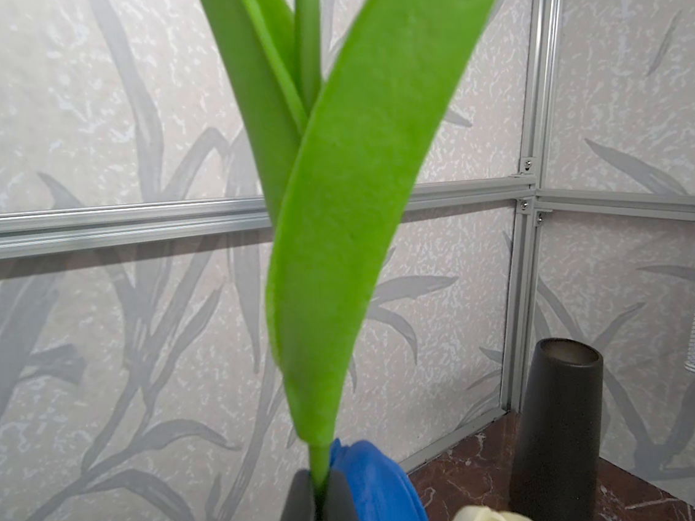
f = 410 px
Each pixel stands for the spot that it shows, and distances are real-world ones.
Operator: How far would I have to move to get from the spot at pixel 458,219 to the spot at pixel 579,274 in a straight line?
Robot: 22.9 cm.
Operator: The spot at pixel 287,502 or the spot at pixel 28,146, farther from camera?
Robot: The spot at pixel 28,146.
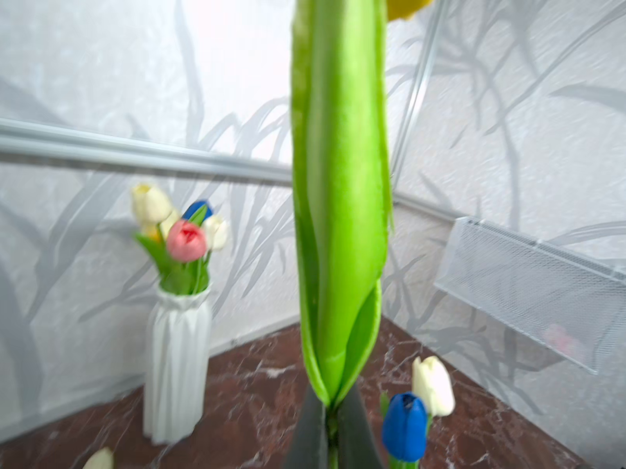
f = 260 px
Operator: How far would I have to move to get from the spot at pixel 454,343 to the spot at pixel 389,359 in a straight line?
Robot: 23.7 cm.
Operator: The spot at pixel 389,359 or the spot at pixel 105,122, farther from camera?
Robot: The spot at pixel 389,359.
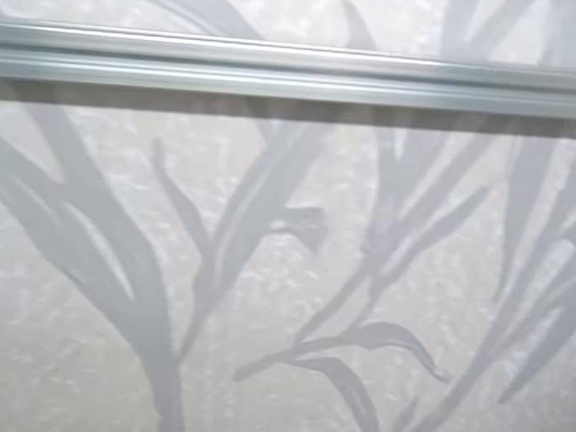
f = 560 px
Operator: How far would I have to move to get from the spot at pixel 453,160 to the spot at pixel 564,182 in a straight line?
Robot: 10.8 cm.
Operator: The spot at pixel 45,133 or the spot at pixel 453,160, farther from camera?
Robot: The spot at pixel 453,160.
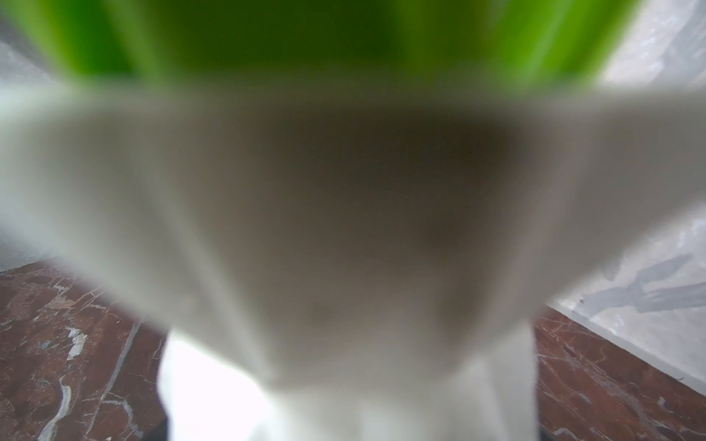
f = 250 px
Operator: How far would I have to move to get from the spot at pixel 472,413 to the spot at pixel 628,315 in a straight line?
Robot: 37.0 cm.
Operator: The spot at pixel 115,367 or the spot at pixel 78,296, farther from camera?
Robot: The spot at pixel 78,296.
